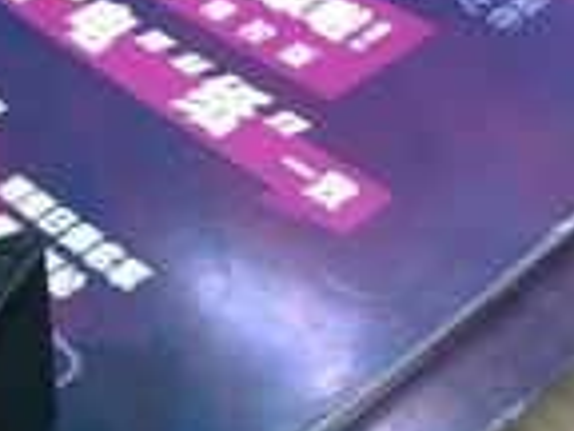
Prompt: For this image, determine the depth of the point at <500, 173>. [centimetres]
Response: The depth is 12.9 centimetres.

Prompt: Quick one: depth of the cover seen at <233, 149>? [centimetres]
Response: I'd estimate 13.7 centimetres.

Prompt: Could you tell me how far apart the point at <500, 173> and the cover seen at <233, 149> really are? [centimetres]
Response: About 4.1 centimetres.

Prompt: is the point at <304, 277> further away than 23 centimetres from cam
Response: no

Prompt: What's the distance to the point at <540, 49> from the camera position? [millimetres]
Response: Maybe 142 millimetres.

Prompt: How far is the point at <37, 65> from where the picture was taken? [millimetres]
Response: 153 millimetres, roughly.

